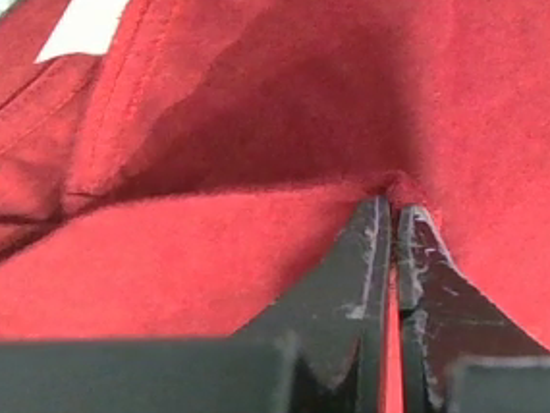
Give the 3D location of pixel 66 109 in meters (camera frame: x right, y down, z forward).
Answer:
(-0.053, -0.026, 0.205)

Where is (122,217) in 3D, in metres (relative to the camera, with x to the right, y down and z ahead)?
(-0.040, 0.002, 0.211)

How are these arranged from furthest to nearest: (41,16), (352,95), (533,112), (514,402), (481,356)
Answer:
(533,112) → (352,95) → (41,16) → (481,356) → (514,402)

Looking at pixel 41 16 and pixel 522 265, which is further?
pixel 522 265

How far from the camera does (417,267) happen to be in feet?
0.35

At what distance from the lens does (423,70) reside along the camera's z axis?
8.43 inches

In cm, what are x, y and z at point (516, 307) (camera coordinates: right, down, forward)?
(9.4, 4.0, 28.8)

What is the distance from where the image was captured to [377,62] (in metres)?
0.21

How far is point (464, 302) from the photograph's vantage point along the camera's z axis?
0.09m

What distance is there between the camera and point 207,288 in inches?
8.45

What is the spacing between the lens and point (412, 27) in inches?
8.12

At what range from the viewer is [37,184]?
0.21 metres

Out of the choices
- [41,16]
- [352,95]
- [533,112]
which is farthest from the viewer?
[533,112]

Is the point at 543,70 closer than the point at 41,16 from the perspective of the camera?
No

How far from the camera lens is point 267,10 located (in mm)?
201

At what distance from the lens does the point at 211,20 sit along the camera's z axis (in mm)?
199

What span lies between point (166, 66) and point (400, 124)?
0.07 m

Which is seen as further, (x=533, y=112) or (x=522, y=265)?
(x=522, y=265)

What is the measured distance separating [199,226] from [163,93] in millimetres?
37

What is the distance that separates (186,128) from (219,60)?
0.068 feet

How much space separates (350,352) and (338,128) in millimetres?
145

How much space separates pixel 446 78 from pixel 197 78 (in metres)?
0.07

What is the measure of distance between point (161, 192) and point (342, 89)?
0.06 metres
